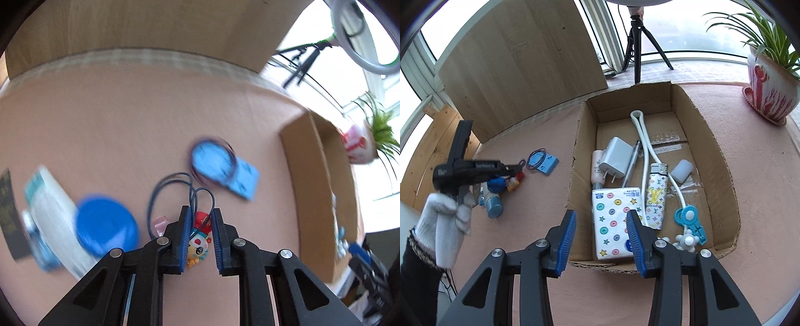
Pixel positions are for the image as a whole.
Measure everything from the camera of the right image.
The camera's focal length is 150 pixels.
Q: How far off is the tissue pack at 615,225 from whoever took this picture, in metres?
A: 0.151 m
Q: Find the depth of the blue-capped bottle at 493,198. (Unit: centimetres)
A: 26.7 cm
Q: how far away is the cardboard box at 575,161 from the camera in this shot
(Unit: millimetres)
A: 189 mm
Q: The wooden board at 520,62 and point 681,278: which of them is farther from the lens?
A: The wooden board at 520,62
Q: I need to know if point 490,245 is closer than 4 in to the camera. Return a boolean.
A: False
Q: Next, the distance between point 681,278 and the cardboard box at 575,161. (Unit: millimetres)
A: 166 mm
